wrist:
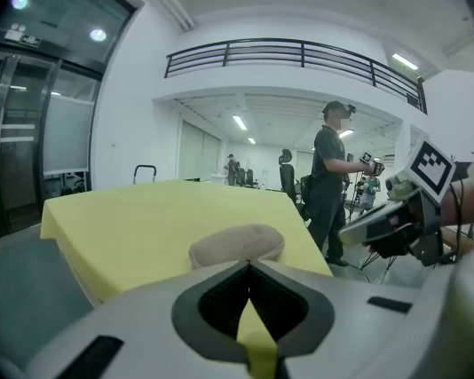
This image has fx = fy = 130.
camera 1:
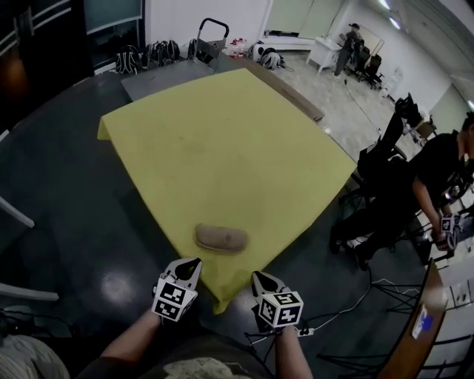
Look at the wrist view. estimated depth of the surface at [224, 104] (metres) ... 3.28
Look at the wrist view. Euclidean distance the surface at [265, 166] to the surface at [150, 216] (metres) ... 5.32
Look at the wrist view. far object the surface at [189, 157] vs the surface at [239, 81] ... surface at [189, 157]
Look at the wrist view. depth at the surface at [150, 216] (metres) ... 0.37
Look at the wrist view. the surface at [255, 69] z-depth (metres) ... 1.87
